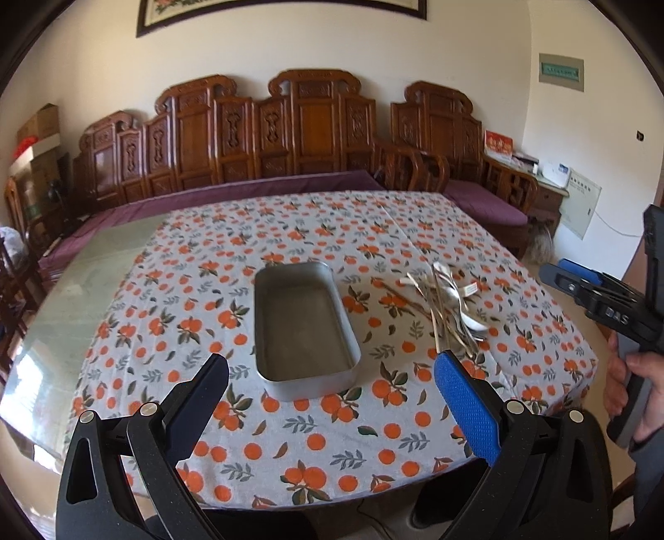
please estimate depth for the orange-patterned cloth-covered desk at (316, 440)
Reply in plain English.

The orange-patterned cloth-covered desk at (316, 440) lies at roughly 0.252 m from the camera.

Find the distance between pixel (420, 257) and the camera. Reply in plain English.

In camera coordinates, pixel (420, 257) has a depth of 0.538 m.

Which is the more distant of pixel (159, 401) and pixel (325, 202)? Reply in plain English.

As for pixel (159, 401) and pixel (325, 202), the farther away is pixel (325, 202).

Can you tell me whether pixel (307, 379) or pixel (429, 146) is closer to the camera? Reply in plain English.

Weighing pixel (307, 379) against pixel (429, 146) for camera distance, the nearer is pixel (307, 379).

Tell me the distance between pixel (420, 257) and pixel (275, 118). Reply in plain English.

Pixel (420, 257) and pixel (275, 118) are 1.190 m apart.

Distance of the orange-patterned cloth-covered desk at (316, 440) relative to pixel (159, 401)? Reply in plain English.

Between pixel (159, 401) and the orange-patterned cloth-covered desk at (316, 440), the distance is 0.219 m.

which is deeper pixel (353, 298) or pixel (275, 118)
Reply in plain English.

Of pixel (353, 298) and pixel (275, 118), the more distant from the viewpoint is pixel (275, 118).

